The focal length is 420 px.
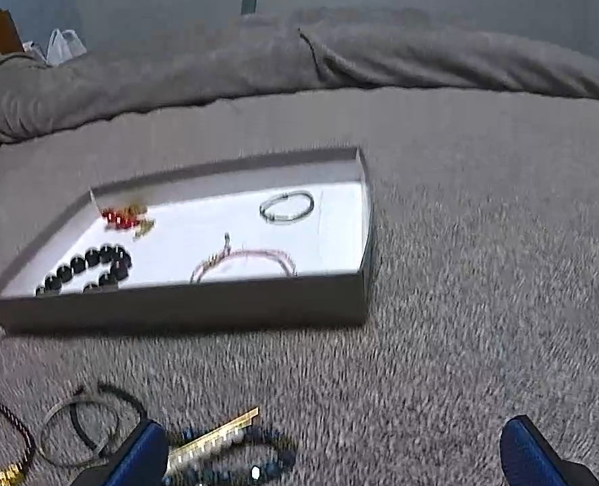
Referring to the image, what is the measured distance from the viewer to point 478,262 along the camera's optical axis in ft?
0.84

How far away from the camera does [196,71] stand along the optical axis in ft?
2.64

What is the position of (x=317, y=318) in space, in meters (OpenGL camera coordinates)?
(0.010, -0.041, -0.223)

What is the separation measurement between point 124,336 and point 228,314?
2.95 inches

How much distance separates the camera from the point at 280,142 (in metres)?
0.52

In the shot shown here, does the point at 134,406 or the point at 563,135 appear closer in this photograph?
the point at 134,406

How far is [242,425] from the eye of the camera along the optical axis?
0.551 ft

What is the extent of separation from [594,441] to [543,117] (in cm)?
55.0

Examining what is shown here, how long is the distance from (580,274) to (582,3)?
8.424 ft

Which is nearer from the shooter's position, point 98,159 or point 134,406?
point 134,406

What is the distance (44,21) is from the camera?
5.494 ft

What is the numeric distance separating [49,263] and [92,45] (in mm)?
2435

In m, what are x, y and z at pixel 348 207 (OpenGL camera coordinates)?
(0.040, 0.030, -0.341)

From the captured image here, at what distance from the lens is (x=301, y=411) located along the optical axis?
17.7cm

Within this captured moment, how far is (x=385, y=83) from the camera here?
28.60 inches

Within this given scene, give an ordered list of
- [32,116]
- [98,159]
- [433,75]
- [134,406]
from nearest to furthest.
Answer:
[134,406], [98,159], [433,75], [32,116]

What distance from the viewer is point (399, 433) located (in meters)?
0.16

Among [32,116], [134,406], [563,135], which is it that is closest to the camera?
[134,406]

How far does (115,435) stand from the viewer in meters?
0.18

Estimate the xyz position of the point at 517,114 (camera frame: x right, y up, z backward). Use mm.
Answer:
(326, 210, -555)

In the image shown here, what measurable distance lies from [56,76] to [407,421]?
4.345 ft

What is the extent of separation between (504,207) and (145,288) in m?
0.28

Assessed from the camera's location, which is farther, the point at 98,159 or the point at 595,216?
the point at 98,159
